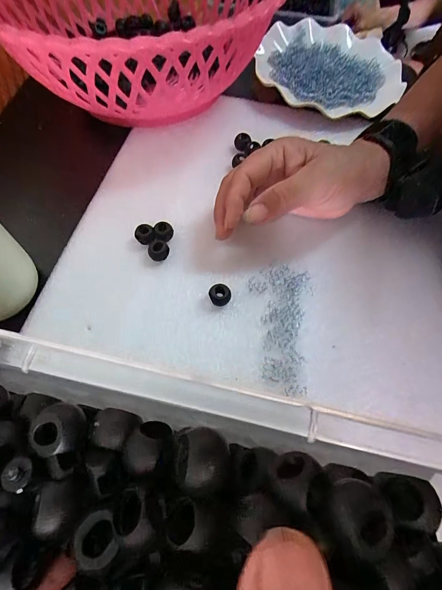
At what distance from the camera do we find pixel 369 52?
1.332 ft

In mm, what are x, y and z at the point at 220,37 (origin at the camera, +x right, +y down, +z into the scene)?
(0, -203, 249)

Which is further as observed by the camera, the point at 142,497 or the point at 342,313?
the point at 342,313

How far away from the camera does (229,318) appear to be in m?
0.255

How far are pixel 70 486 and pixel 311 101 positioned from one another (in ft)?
1.374

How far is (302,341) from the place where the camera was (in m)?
0.242

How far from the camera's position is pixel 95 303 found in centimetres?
25.9

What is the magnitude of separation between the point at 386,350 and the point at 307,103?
0.294 meters

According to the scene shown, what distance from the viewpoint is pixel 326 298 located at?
0.257 meters

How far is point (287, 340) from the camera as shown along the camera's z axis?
24.3 centimetres

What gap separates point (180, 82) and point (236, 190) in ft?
0.415

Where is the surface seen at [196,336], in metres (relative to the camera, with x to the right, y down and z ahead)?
(-0.019, 0.033, 0.248)

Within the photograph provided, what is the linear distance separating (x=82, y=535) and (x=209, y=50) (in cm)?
31.7

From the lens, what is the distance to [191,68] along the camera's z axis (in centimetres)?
27.7

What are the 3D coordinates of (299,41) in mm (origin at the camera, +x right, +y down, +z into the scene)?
(99, -320, 399)

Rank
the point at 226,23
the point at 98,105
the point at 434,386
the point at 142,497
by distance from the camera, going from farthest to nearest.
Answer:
the point at 98,105 → the point at 226,23 → the point at 434,386 → the point at 142,497

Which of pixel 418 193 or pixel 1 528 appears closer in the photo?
pixel 1 528

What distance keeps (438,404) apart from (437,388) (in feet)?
0.036

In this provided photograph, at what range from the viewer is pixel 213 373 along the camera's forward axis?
0.773 ft

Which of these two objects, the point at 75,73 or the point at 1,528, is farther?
the point at 75,73

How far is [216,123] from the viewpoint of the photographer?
37.2cm

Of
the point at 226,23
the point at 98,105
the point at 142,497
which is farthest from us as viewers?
the point at 98,105

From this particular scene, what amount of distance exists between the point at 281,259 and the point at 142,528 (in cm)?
22.7
